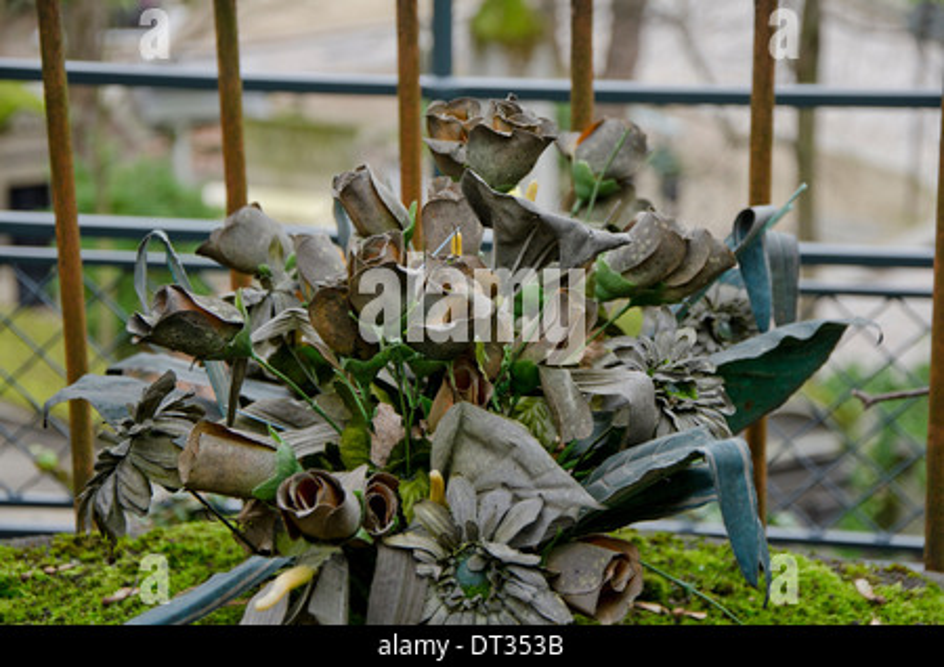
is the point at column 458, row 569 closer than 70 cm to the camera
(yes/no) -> no
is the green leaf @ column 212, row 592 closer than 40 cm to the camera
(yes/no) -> no
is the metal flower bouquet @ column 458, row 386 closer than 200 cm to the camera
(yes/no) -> yes
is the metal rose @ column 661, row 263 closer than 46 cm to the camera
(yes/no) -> no
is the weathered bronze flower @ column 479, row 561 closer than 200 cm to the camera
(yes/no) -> yes
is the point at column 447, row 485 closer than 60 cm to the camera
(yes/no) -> no
